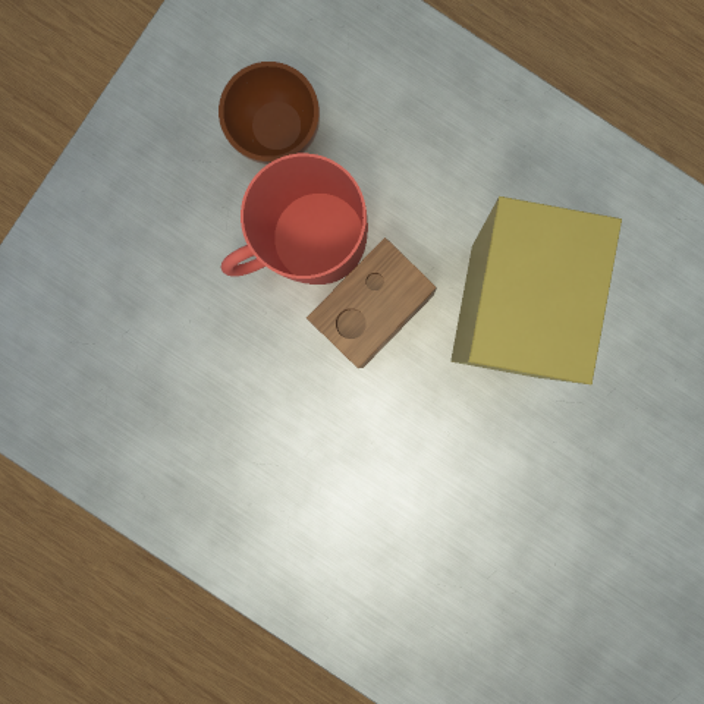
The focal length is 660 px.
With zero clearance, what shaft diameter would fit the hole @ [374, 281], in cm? 1.5
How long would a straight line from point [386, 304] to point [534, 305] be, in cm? 15.1
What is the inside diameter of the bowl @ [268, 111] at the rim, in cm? 7.7
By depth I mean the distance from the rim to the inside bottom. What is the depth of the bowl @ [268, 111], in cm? 3.4
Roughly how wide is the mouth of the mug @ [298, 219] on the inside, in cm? 9.2
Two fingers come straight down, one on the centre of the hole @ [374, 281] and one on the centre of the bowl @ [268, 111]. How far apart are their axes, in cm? 17.4
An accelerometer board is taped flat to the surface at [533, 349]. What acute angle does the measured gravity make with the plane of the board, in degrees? 90
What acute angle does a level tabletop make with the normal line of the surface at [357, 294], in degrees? 90
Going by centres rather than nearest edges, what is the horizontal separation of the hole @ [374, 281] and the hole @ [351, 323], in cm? 3.9
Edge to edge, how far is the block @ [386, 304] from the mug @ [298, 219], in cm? 0.5
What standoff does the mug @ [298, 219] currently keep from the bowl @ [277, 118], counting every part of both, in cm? 1.8
